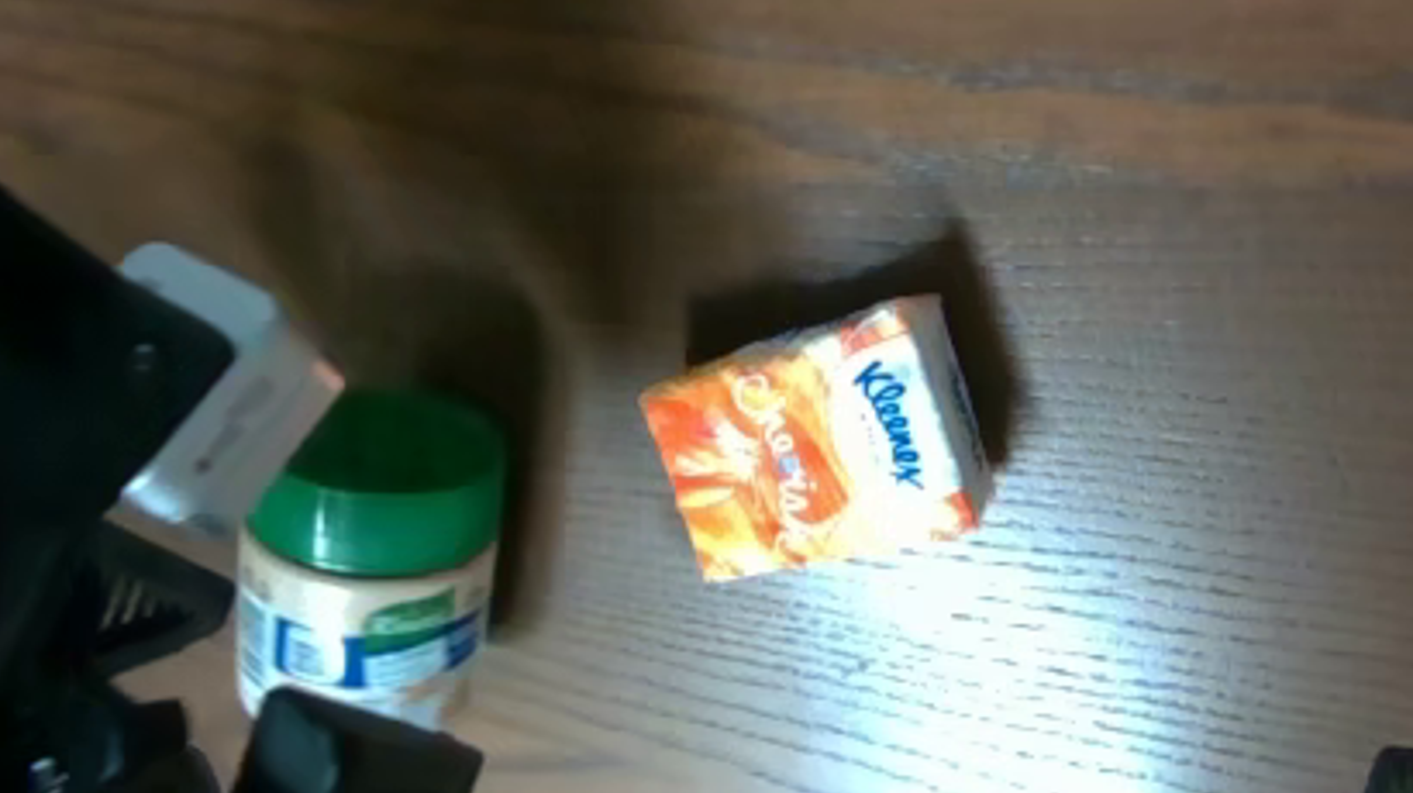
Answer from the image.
Question: If sunlight bounced off a mirror at the green-lidded jar and landed on the orange packet @ [821, 449], which way in the frame would the reflected light travel, left or right?
Answer: Right

Question: Dragging the mouse pointer from the green-lidded jar to the orange packet @ [821, 449] in this image, which way would it move, right or left?
Answer: Right

